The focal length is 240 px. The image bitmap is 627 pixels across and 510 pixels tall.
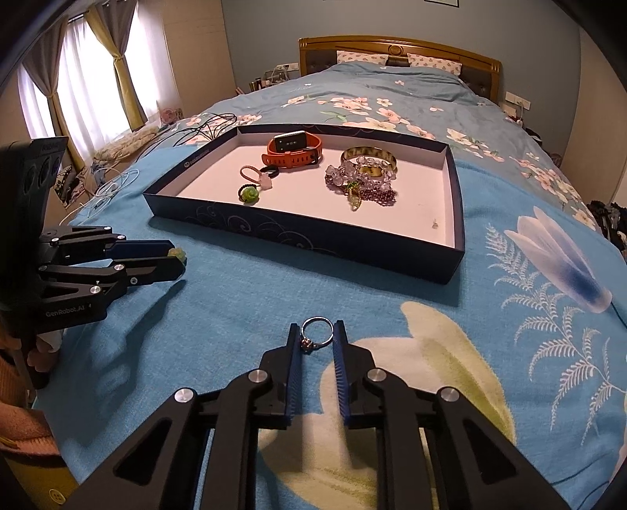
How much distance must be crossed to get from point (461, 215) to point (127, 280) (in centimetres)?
22.5

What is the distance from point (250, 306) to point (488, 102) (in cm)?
195.9

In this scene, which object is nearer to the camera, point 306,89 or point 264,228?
point 264,228

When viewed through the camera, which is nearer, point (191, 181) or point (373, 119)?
point (191, 181)

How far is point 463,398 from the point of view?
60mm

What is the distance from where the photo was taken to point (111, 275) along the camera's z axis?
10.8cm

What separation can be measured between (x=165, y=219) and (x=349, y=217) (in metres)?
0.189

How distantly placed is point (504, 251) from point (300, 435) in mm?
198

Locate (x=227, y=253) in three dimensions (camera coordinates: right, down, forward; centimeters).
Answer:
(-6.7, -1.4, 17.6)

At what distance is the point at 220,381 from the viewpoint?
0.115 m

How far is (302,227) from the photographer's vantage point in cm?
15.3

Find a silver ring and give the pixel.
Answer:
[316, 334]

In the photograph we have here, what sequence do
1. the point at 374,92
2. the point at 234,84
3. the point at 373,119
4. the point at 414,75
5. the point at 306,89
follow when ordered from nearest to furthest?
the point at 373,119, the point at 374,92, the point at 306,89, the point at 414,75, the point at 234,84

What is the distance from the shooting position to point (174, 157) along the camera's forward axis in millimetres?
344

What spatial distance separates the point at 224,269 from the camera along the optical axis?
16.6 cm

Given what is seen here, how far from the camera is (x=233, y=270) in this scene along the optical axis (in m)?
0.164

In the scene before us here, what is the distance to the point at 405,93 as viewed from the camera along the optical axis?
0.940m

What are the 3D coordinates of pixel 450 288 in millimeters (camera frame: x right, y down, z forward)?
(89, 11, 139)
